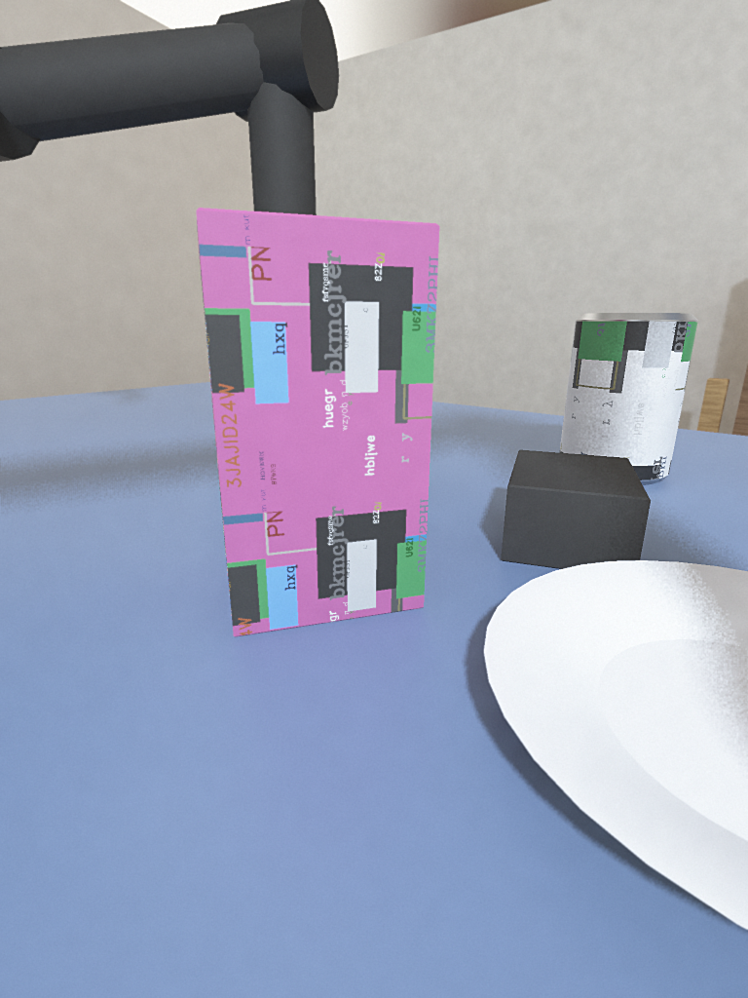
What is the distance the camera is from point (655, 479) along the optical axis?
354 millimetres

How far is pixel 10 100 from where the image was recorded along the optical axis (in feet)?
1.376

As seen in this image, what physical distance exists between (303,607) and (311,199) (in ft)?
1.583

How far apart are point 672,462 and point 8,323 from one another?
3.354 meters

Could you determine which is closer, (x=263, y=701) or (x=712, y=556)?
(x=263, y=701)

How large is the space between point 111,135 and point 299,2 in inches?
136.81

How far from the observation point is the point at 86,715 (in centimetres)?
14.4

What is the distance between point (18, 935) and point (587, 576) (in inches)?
6.98

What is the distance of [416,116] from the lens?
352.2 centimetres

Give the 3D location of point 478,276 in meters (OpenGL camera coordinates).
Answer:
(0.713, 1.515, -3.590)

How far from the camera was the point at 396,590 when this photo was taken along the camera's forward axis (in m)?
0.193

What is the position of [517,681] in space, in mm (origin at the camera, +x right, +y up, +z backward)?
(37, -47, -135)

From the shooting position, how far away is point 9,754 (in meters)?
0.131

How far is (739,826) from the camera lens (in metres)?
0.109

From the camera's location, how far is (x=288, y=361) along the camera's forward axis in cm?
15.8

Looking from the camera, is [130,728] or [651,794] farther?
[130,728]

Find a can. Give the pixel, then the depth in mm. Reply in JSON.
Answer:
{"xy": [628, 388], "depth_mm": 334}

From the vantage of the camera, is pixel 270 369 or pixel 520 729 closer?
pixel 520 729
